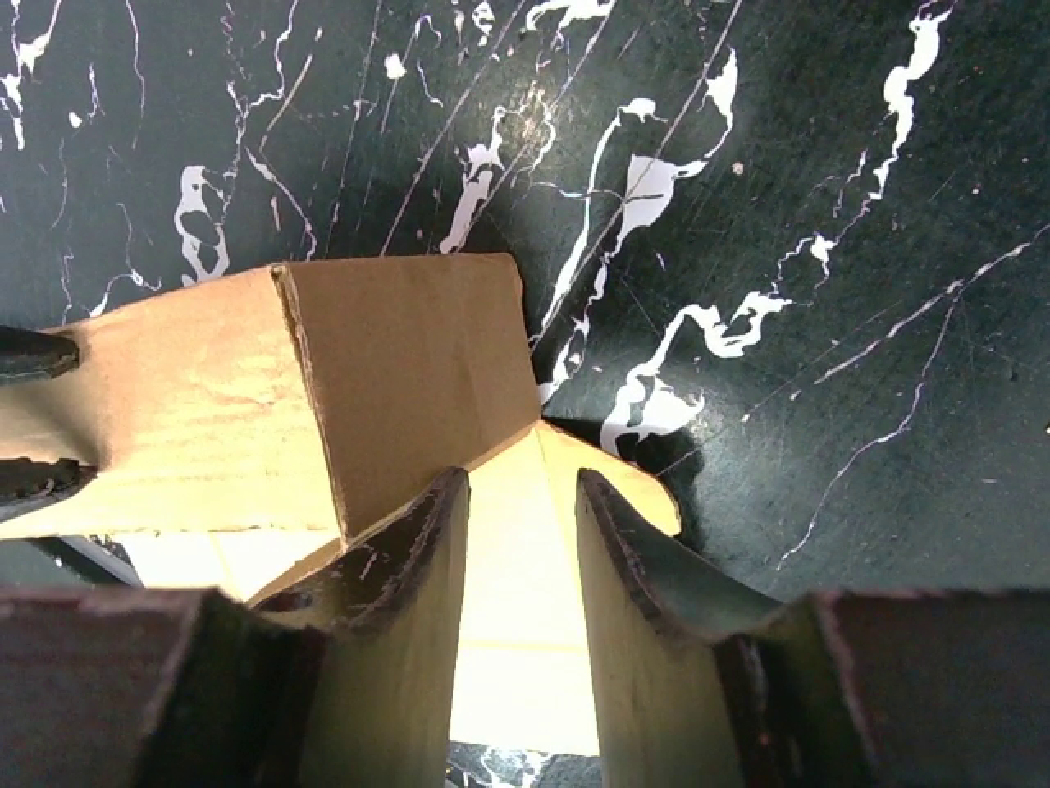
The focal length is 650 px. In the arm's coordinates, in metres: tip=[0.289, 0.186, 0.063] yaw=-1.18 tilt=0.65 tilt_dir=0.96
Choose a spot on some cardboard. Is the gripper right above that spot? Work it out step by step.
Cardboard: at (260, 414)
Spot straight below the gripper: (592, 410)
Offset right in the picture ≈ -0.037 m
Offset up in the picture ≈ 0.026 m
Picture right, in the arm's axes = (cos(yaw), sin(yaw)) = (cos(-1.18), sin(-1.18)) = (0.381, -0.925)
Picture up, in the arm's axes = (-sin(yaw), cos(yaw)) = (0.925, 0.381)
Move = offset right × picture right + offset up × picture up = -0.037 × (0.381, -0.925) + 0.026 × (0.925, 0.381) = (0.010, 0.044) m
Goal = tip + move = (0.289, 0.186) + (0.010, 0.044) = (0.299, 0.230) m
Length of the move = √(0.010² + 0.044²) = 0.045 m
Lined up (within 0.02 m)? 0.045 ≥ 0.02, so no
